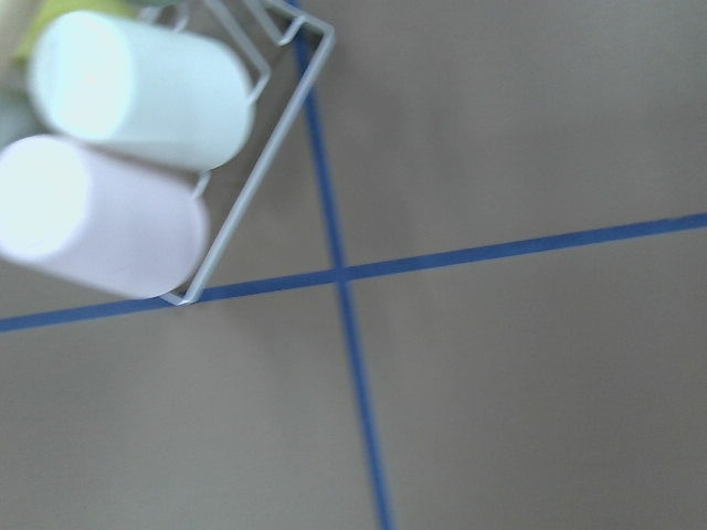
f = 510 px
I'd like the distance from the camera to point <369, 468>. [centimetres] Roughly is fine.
36
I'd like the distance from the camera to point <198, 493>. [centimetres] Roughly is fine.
36
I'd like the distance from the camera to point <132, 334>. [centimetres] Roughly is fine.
37
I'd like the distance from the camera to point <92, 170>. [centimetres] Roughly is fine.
22
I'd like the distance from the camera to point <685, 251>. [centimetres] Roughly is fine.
35
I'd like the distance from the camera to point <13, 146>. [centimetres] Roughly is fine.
21
